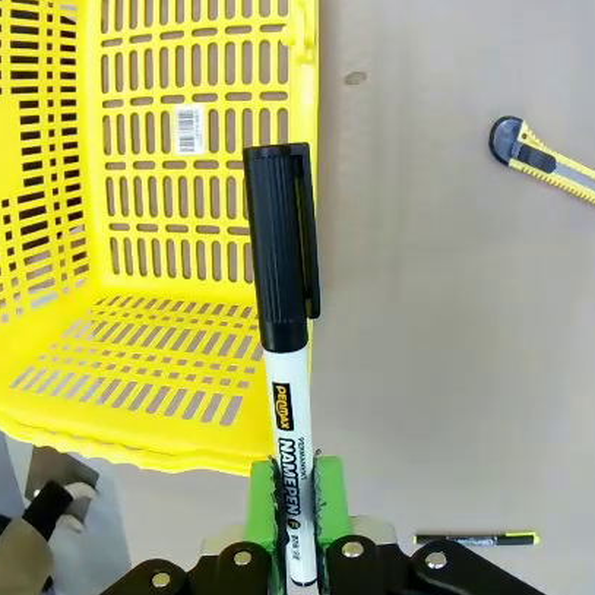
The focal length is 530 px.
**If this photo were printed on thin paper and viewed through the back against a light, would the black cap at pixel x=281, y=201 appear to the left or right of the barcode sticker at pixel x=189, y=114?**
left

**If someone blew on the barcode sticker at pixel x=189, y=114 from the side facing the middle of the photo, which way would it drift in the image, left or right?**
left

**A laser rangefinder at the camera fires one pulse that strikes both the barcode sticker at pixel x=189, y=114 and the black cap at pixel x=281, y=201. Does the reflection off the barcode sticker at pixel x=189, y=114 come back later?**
yes

